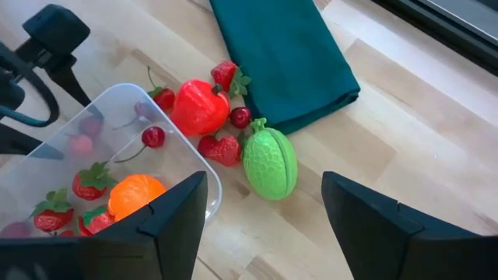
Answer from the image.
To get closer to the orange ball, which way should the gripper slide sideways in the camera's view, right or left?
Answer:
left
Suppose someone pokes the orange ball so it slides right in the picture; does it go away from the centre or toward the centre of the frame?
Answer:
toward the centre
